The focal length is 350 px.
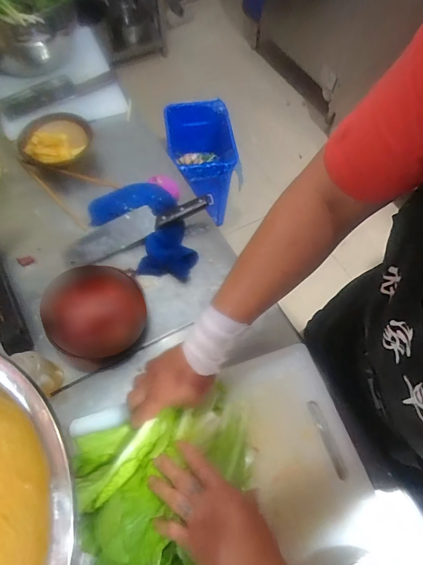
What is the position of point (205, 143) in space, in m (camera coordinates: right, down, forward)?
(-0.026, -0.588, 1.483)

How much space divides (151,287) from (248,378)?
246mm

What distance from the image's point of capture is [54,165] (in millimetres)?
780

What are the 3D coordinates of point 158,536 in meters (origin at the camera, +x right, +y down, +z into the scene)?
(-0.066, 0.317, 0.438)

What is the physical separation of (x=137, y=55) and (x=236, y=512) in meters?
2.28

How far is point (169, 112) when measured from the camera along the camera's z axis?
54.96 inches

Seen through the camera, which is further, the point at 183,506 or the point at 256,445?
the point at 256,445

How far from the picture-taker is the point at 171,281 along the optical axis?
26.37 inches

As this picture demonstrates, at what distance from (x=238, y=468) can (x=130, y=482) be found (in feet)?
0.50

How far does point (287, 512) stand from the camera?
47.9cm

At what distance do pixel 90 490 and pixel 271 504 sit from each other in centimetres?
24.4

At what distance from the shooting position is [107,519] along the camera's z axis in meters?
0.43

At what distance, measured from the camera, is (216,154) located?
1.50 m

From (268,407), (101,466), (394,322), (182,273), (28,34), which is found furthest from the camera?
(28,34)

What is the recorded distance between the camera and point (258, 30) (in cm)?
204.3

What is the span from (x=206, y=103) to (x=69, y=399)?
125.1 cm

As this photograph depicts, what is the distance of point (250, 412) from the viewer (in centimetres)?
54.9

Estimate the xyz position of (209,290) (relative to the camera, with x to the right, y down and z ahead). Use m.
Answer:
(-0.003, 0.015, 0.670)

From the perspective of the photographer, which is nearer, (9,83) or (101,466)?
(101,466)

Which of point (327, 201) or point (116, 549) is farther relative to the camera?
point (116, 549)

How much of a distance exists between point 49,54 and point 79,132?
29.6 centimetres

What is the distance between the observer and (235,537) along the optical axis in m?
0.38

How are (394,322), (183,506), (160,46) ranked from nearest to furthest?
(394,322) < (183,506) < (160,46)
